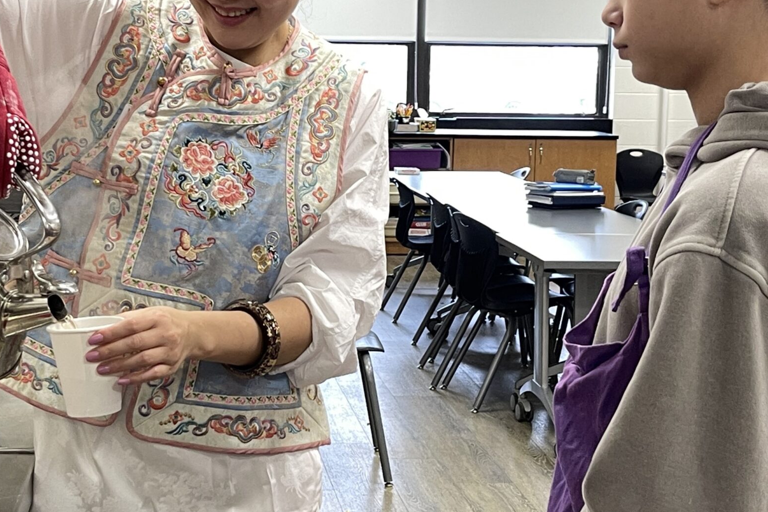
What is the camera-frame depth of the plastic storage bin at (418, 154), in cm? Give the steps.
Opposite edges: (389, 156), (447, 156)
Real size across the line of sight ~ 42.9 cm
Size in pixels = 447 - 389 = 58 px
Focal length ~ 1260 px
Distance from the camera = focal length * real size / size in pixels = 1260 * 42.9 / 58 = 932.0 cm
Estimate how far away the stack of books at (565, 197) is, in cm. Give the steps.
Opposite edges: (526, 195), (605, 195)
Real size across the line of sight ~ 39.9 cm
Size in pixels = 605 - 526 = 79 px
Distance from the camera = focal length * real size / size in pixels = 1260 * 39.9 / 79 = 636.4 cm
